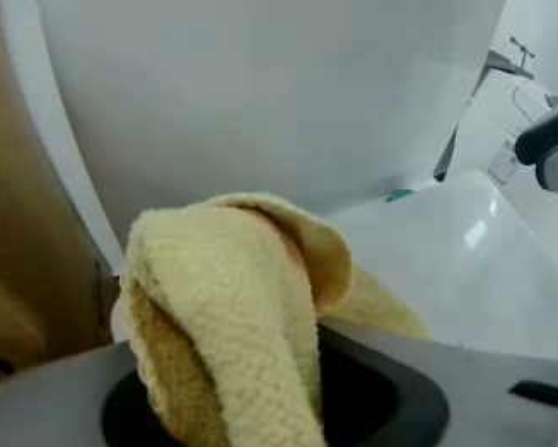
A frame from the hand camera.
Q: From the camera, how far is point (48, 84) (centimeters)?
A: ~7.2cm
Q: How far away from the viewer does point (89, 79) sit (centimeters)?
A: ~7.9cm
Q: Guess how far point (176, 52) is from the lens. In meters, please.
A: ~0.088m
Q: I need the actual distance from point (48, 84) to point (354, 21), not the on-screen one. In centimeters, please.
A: ~14.9cm
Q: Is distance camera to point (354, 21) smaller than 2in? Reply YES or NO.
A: NO
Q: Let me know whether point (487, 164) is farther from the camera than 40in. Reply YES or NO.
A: NO
